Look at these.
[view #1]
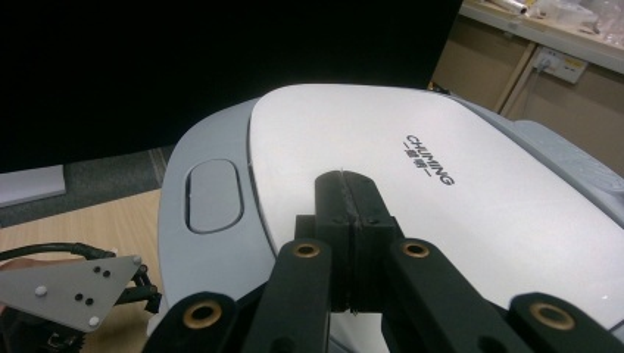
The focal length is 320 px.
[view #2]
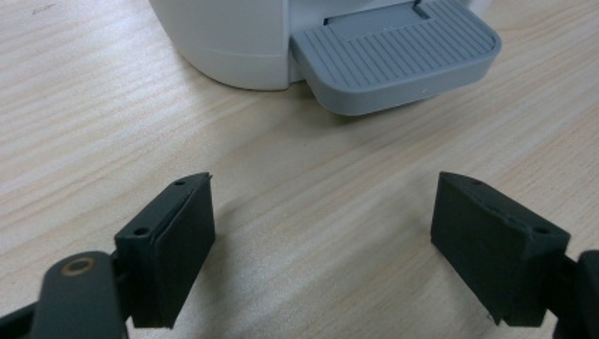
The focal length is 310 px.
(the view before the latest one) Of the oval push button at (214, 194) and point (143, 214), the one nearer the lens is the oval push button at (214, 194).
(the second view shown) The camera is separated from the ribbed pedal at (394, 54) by 10.5 cm.
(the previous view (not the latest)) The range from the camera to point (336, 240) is 8.1 cm.
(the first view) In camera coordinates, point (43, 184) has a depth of 140.8 cm.
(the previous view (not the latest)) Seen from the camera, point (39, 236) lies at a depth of 37.3 cm.
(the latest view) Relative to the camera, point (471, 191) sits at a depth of 7.7 cm.
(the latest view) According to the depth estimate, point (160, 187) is 11.7 cm from the camera.
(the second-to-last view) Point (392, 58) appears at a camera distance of 121.8 cm.
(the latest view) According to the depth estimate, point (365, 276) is 10.2 cm from the camera.
